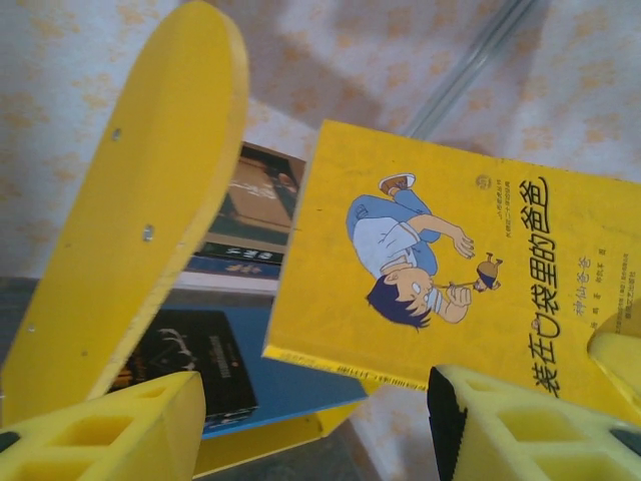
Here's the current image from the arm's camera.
<question>Estimate the distance from the camera to the yellow book at (435, 255). Answer in centimeters. Digits only.</question>
<answer>22.5</answer>
<question>Estimate the distance from the camera to the dark book at (183, 340). Answer in centimeters. Digits only.</question>
<answer>49.1</answer>
<question>State the lateral offset of the yellow book at (435, 255) with respect to the gripper tips. Answer in centimeters. Digits only. Count right as positive.</question>
<answer>6.5</answer>
<question>Find the left/right offset of the dark book at (183, 340) relative to the tips of the gripper. Answer in centimeters. Digits only. Positive means right.</question>
<answer>-17.1</answer>
